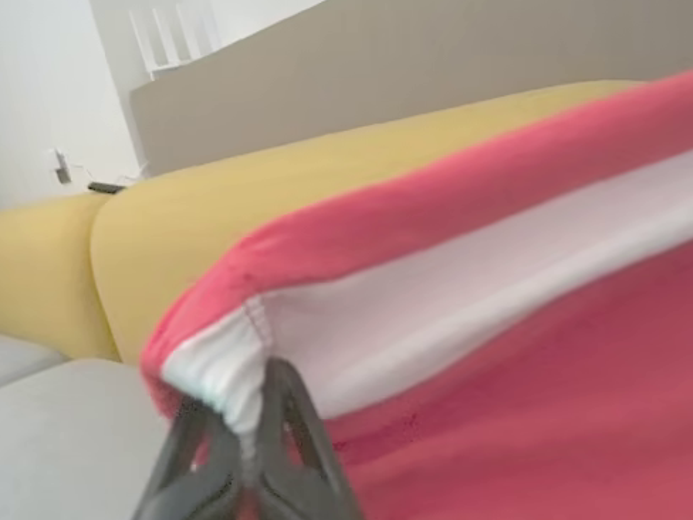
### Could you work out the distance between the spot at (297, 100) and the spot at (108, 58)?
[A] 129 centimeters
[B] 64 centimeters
B

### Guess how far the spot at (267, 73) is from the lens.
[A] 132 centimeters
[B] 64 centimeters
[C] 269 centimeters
A

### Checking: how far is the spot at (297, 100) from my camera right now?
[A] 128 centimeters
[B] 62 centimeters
A

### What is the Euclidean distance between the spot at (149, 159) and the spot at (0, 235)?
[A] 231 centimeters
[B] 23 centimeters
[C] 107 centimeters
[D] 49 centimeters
D

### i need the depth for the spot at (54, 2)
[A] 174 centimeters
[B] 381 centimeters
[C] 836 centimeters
A

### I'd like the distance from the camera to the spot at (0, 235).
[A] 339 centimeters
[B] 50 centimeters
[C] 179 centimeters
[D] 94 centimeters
C

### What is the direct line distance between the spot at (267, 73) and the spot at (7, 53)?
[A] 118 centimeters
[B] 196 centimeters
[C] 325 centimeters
A

